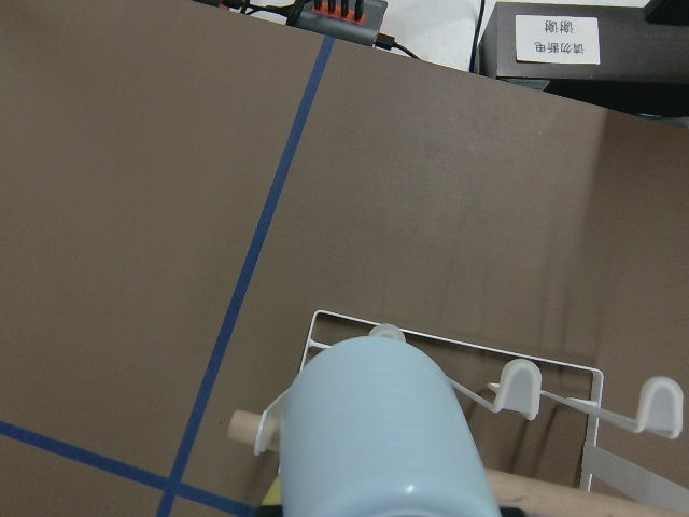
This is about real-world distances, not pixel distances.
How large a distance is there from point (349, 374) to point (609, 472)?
28.6cm

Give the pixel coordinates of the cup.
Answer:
[377,430]

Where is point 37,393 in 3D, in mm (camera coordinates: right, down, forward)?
(-249, 110, 400)

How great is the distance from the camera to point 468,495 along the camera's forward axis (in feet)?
0.393

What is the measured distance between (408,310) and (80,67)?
36.3 centimetres

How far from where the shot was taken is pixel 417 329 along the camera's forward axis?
40.2 cm

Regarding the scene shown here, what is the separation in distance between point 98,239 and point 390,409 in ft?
1.190

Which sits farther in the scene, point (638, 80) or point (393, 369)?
point (638, 80)

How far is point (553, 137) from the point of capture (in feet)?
1.401

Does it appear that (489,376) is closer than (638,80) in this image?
Yes

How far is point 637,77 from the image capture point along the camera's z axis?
0.471 meters

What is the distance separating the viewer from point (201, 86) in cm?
44.1

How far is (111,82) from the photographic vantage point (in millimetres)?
444

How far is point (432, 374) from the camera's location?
0.540 ft

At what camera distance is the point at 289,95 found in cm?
43.8

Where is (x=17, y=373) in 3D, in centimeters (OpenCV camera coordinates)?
(-26.7, 9.5, 40.3)

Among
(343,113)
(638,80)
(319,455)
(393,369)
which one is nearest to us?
(319,455)

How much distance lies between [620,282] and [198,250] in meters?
0.349
